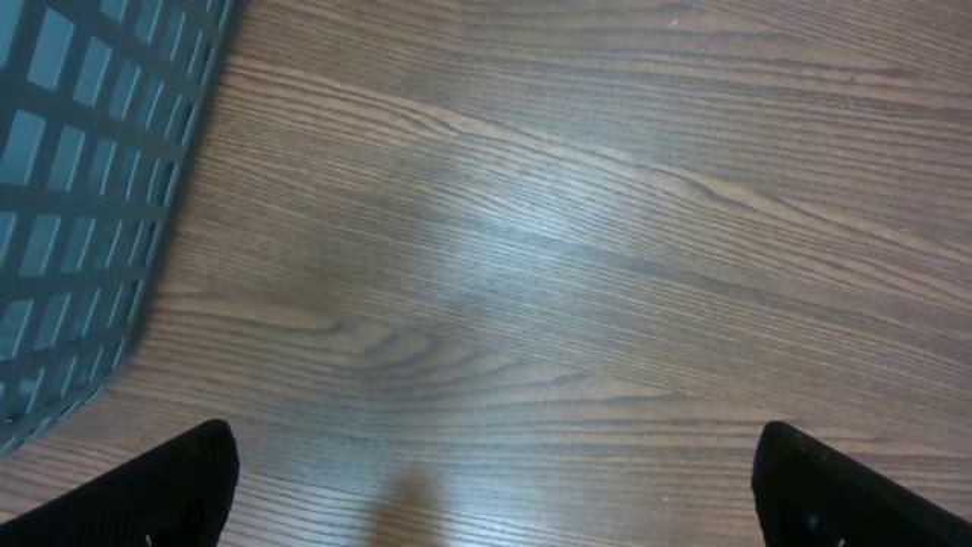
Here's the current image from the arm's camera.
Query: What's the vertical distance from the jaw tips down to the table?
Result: I'd estimate 25.7 centimetres.
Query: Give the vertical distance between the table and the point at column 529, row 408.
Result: It's 0.0 centimetres up.
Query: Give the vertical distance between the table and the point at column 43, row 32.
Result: Its height is 17.1 centimetres.
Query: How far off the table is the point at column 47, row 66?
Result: Its height is 16.5 centimetres.
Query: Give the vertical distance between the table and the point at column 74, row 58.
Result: Its height is 15.4 centimetres.
